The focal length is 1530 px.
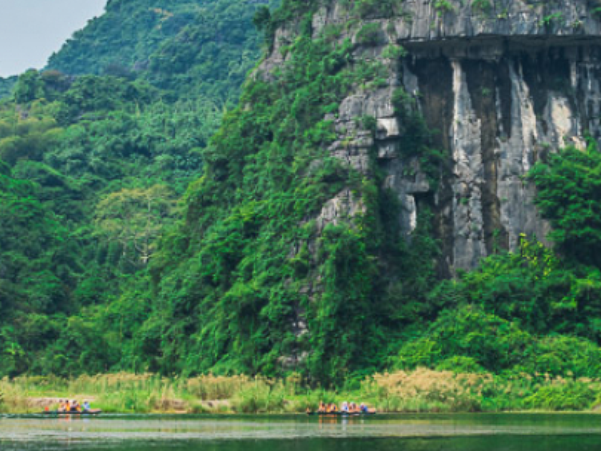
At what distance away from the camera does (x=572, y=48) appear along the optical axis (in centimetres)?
7845

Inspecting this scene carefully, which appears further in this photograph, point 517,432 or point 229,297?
point 229,297

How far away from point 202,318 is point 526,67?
21.1 metres

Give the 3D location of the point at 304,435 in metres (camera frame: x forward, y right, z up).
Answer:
(43.08, 0.15, -5.81)

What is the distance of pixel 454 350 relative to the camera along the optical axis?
236 ft

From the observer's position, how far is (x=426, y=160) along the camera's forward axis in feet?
253

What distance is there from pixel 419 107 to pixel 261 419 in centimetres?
2636

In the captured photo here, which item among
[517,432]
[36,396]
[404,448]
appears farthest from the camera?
[36,396]

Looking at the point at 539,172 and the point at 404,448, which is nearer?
the point at 404,448

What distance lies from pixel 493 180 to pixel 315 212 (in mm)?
9824

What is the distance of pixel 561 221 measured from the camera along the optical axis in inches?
2962

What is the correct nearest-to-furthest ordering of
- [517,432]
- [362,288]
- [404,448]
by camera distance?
[404,448]
[517,432]
[362,288]

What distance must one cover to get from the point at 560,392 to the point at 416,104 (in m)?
17.6

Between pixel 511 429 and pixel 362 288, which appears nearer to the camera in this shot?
pixel 511 429

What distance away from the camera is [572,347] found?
7118 centimetres

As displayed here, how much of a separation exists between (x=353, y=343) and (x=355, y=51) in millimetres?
15568

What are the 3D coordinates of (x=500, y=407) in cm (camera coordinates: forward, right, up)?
(6759, 881, -795)

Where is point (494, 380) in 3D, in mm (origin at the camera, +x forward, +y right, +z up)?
(69346, 8779, -6965)

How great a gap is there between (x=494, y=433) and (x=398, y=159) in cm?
3371

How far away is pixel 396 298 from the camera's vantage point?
75.4 meters

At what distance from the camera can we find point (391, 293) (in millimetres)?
75367

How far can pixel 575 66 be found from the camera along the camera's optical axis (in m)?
78.8

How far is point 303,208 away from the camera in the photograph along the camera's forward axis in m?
75.2
